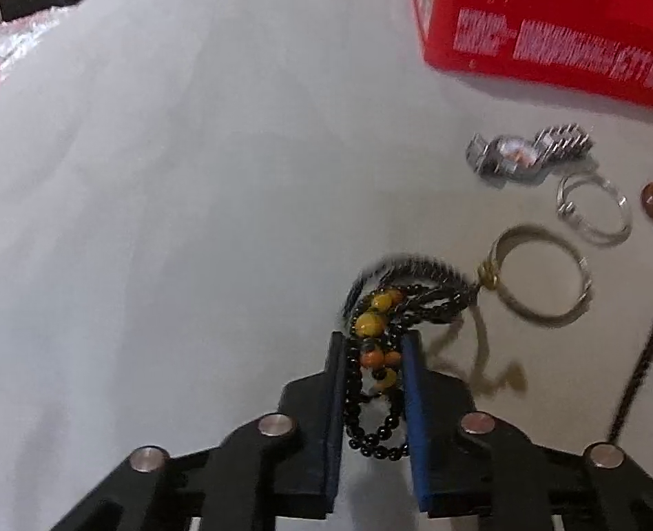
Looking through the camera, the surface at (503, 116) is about 236 millimetres away.
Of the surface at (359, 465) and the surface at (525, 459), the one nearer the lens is the surface at (525, 459).
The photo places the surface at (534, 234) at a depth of 185 millimetres.
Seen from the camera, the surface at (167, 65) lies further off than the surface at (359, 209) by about 82 millimetres.
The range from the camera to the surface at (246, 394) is 148 millimetres.
